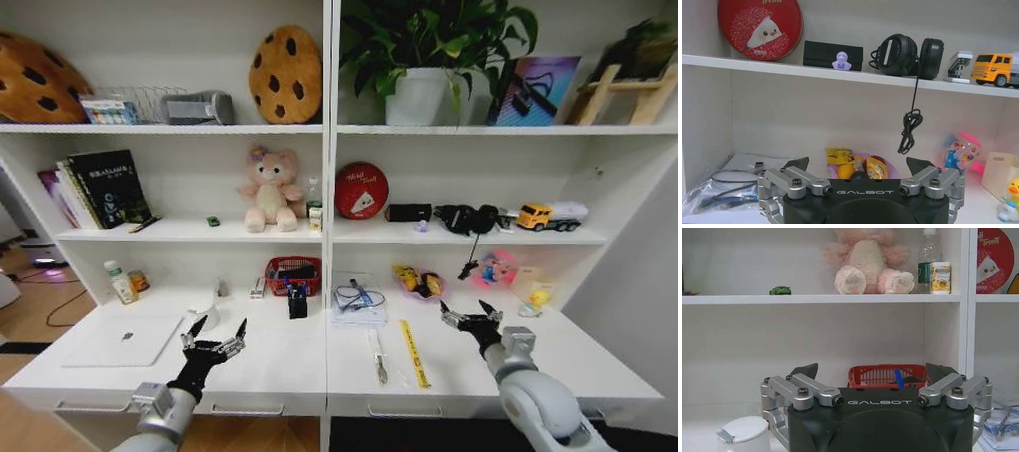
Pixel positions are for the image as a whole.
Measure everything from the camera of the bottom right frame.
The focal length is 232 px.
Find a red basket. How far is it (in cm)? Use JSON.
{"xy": [888, 375], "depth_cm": 76.7}
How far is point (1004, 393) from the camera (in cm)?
76.8
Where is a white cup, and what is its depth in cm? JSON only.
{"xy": [743, 433], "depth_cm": 41.6}
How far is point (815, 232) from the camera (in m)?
0.73
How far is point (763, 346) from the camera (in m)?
0.74
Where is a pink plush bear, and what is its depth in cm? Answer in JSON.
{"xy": [867, 253], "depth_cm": 62.5}
